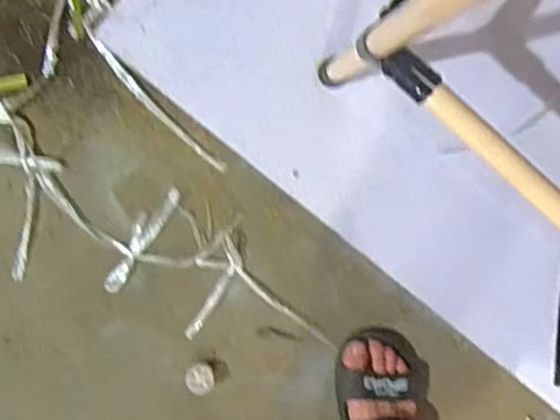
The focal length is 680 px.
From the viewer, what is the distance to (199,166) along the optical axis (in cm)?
88.5

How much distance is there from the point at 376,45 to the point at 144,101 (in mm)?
381

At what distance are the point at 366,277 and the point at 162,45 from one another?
40.0 centimetres

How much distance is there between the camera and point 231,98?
848 millimetres

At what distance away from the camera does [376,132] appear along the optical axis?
87.4 centimetres

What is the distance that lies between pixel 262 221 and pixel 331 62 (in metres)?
0.224

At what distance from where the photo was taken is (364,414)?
881 mm

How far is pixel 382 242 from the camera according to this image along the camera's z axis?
888mm

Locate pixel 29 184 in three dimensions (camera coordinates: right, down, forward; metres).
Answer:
(-0.312, -0.032, 0.859)

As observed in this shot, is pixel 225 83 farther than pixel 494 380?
No

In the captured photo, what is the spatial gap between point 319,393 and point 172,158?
0.378 metres

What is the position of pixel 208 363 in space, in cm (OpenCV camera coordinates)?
(-9.5, 20.3, 91.2)

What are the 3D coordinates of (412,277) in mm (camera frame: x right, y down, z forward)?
(175, 89, 896)

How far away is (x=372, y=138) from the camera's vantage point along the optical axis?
87.5 cm

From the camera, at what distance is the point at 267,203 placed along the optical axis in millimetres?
893

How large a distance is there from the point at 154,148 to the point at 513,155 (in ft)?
1.503

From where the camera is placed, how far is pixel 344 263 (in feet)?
2.992

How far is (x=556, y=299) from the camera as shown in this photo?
90.8 centimetres

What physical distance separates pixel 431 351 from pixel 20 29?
68.3 centimetres

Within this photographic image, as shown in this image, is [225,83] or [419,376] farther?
[419,376]
